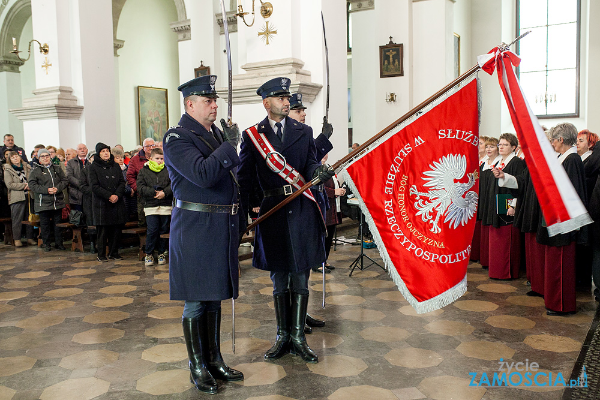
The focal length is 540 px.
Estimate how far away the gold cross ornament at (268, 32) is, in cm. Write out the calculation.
Endpoints: (268, 20), (265, 45)
Physical span ≈ 30.8 cm
Span in pixels = √((268 - 265)² + (45 - 20)²) = 25 px
Distance from the camera = focal length · physical span / span in pixels = 540 · 30.8 / 25 = 665.3 cm
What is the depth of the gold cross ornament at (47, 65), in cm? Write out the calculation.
Endpoints: (45, 56), (48, 74)
Physical span ≈ 30.0 cm
Span in pixels = √((48 - 45)² + (74 - 56)²) = 18 px
Distance from the camera = focal length · physical span / span in pixels = 540 · 30.0 / 18 = 900.0 cm
